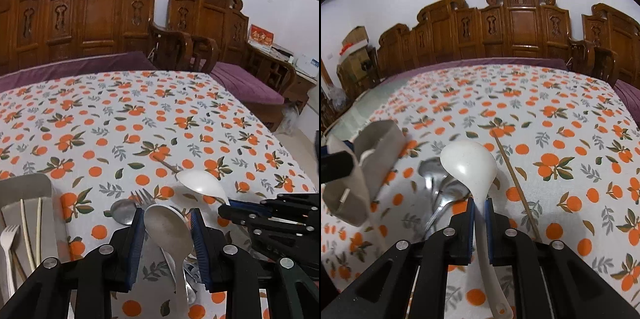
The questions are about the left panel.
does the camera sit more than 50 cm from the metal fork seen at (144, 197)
No

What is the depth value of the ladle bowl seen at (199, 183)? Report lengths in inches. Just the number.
8.3

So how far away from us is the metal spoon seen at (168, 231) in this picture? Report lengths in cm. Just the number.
13.0

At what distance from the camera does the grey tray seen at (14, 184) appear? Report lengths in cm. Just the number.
20.4

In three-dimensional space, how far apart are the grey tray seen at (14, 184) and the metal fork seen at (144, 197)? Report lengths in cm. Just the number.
19.2

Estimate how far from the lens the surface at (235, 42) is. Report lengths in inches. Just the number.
48.5

